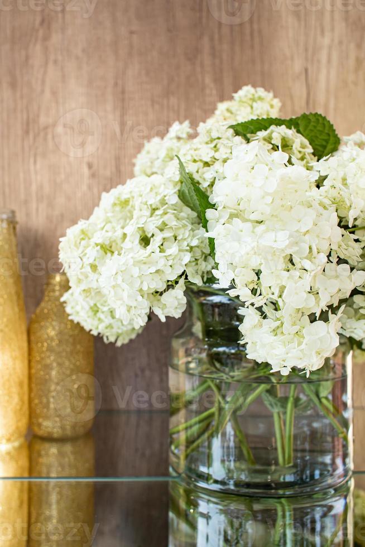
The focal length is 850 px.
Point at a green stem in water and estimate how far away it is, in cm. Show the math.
Position in the image: (289, 426)
Edge pixels: (288, 465), (292, 384)
Size in pixels = √((292 - 288)² + (465 - 384)²) = 81 px
Physical size ≈ 8.4 cm
Depth = focal length × physical size / size in pixels = 850 × 8.4 / 81 = 88.1 cm
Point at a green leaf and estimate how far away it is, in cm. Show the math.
Position in the image: (302, 125)
Edge pixels: (230, 125), (339, 138)
Size in pixels = √((339 - 230)² + (138 - 125)²) = 110 px
Physical size ≈ 11.3 cm
Depth = focal length × physical size / size in pixels = 850 × 11.3 / 110 = 87.3 cm
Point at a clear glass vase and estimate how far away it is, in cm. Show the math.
Position in the image: (253, 411)
Edge pixels: (173, 341), (339, 483)
Size in pixels = √((339 - 173)² + (483 - 341)²) = 218 px
Physical size ≈ 23.1 cm
Depth = focal length × physical size / size in pixels = 850 × 23.1 / 218 = 90.1 cm
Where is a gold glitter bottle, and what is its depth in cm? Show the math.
Position in the image: (60, 368)
Edge pixels: (53, 274), (65, 437)
Size in pixels = √((65 - 53)² + (437 - 274)²) = 163 px
Physical size ≈ 20.5 cm
Depth = focal length × physical size / size in pixels = 850 × 20.5 / 163 = 106.9 cm
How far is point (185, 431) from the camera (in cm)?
94.0
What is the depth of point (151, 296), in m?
0.817
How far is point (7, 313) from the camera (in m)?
1.045
